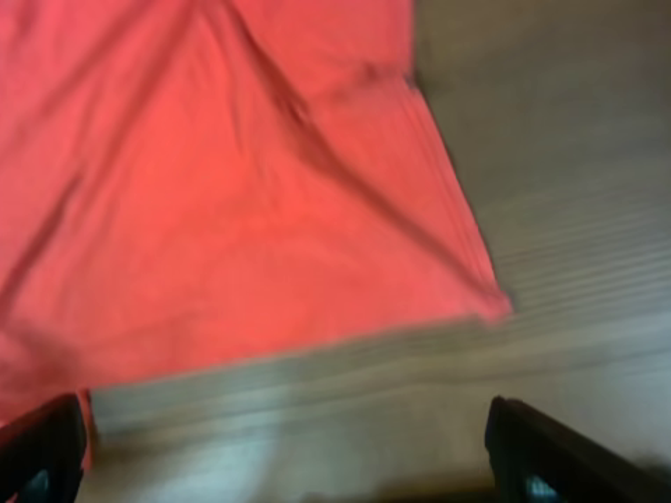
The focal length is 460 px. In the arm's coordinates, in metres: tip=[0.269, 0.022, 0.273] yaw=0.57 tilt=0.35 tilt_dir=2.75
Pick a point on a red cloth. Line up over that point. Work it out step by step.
Red cloth: pixel (164, 197)
Where the gripper would land: (366, 243)
Gap right in the image ≈ -0.181 m
Gap up in the image ≈ 0.035 m
Image right, in the arm's axes = (cos(yaw), sin(yaw)) = (cos(0.57), sin(0.57)) = (0.842, 0.540)
Image up, in the arm's axes = (-sin(yaw), cos(yaw)) = (-0.540, 0.842)
Move = gap right × image right + gap up × image up = -0.181 × (0.842, 0.540) + 0.035 × (-0.540, 0.842) = (-0.171, -0.068) m
Goal = tip + move = (0.269, 0.022) + (-0.171, -0.068) = (0.098, -0.046) m
Distance to move = √((-0.171)² + (-0.068)²) = 0.184 m
Lined up already (within 0.02 m)? 0.184 ≥ 0.02, so no
